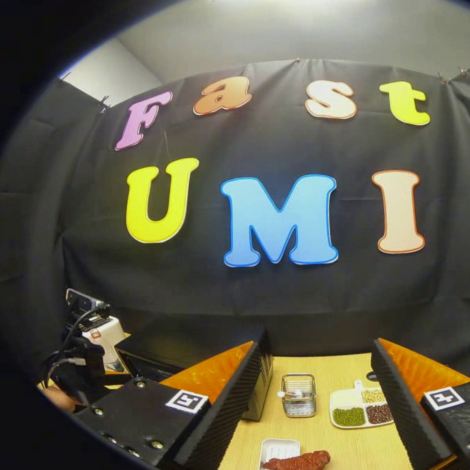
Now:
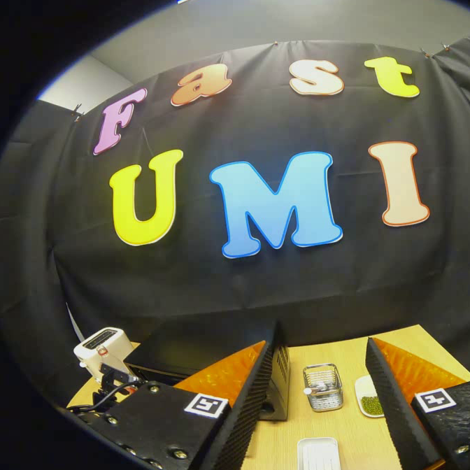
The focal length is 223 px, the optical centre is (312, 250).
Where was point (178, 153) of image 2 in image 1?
[194, 162]
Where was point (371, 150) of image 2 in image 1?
[375, 178]
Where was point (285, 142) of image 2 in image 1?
[294, 162]
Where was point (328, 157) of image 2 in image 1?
[332, 181]
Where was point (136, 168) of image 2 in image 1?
[154, 170]
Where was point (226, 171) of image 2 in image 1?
[237, 185]
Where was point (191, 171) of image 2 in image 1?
[204, 180]
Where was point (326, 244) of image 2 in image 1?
[322, 264]
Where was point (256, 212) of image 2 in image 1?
[259, 227]
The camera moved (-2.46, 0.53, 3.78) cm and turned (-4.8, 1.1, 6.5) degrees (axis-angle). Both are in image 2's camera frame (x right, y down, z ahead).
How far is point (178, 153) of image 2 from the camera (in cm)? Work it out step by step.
In image 1: (194, 162)
Lens distortion: too large to triangulate
Depth ≈ 53.2 cm
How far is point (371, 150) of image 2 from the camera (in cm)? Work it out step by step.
In image 1: (375, 178)
Lens distortion: too large to triangulate
Depth ≈ 59.7 cm
